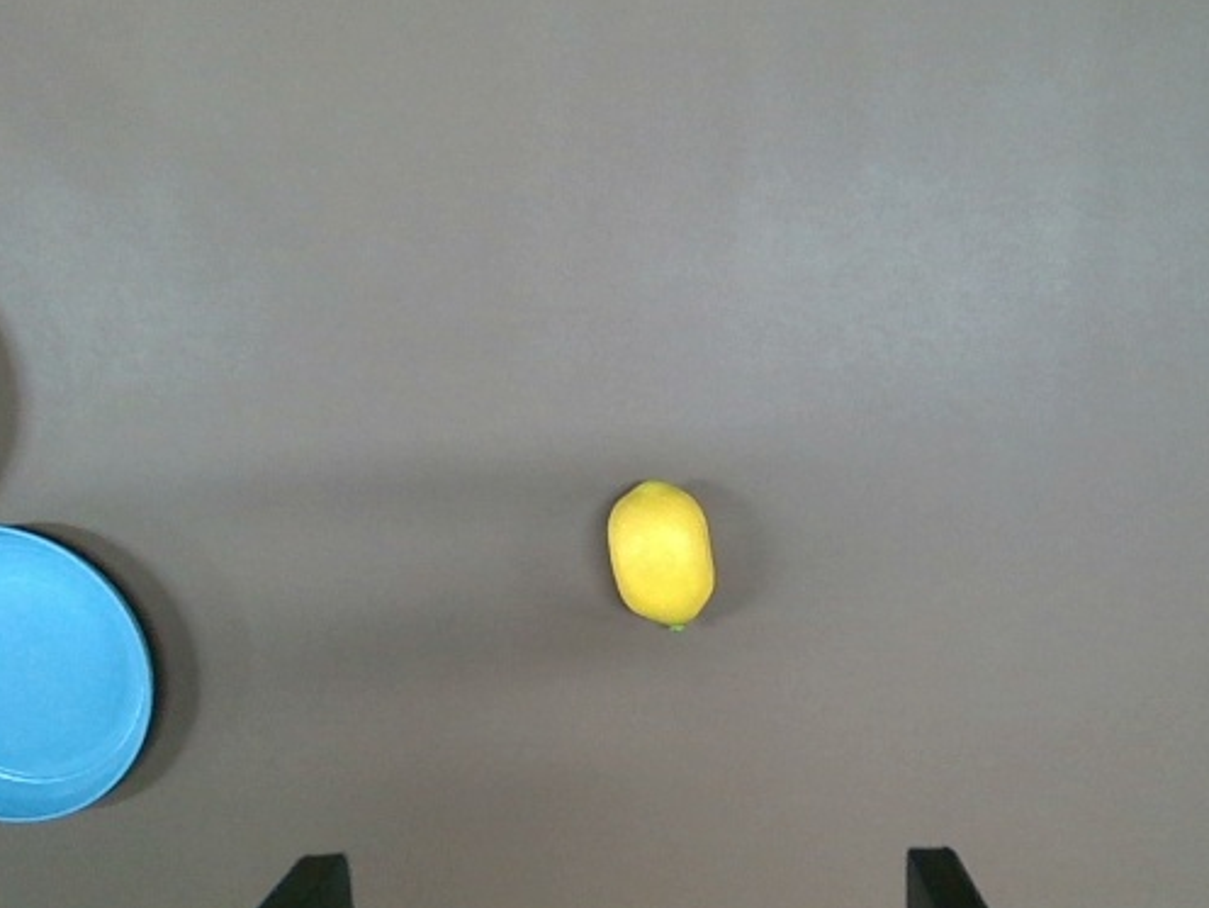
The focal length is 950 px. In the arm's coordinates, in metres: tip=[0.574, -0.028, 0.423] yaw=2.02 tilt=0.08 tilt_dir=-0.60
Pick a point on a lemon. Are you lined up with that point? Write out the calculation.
Lemon: at (658, 529)
Spot straight below the gripper: (717, 510)
Offset right in the picture ≈ -0.031 m
Offset up in the picture ≈ -0.002 m
Picture right, in the arm's axes = (cos(yaw), sin(yaw)) = (cos(2.02), sin(2.02)) = (-0.434, 0.901)
Picture up, in the arm's axes = (-sin(yaw), cos(yaw)) = (-0.901, -0.434)
Move = offset right × picture right + offset up × picture up = -0.031 × (-0.434, 0.901) + (-0.002) × (-0.901, -0.434) = (0.015, -0.027) m
Goal = tip + move = (0.574, -0.028) + (0.015, -0.027) = (0.589, -0.055) m
Distance to move = √(0.015² + (-0.027)²) = 0.031 m
Lined up (within 0.02 m)? 0.031 ≥ 0.02, so no
